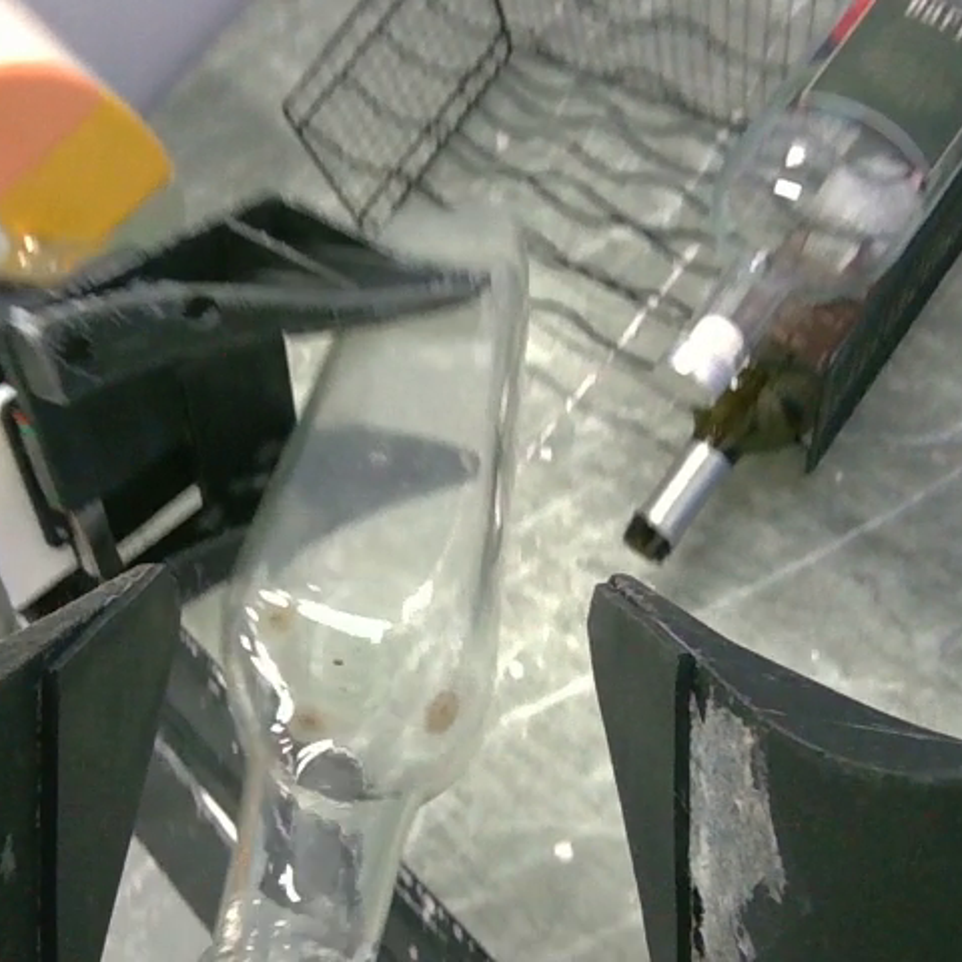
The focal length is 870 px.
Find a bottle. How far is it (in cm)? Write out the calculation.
Position in the image: (848, 159)
Edge pixels: (759, 114), (911, 238)
Span in the image = sqrt((911 - 759)^2 + (238 - 114)^2) = 196 px
Actual span: about 8.9 cm
Distance = focal length * actual span / span in the image = 870 * 8.9 / 196 = 39.5 cm
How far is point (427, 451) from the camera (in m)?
0.21
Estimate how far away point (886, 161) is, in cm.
37.3
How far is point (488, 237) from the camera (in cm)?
26.9
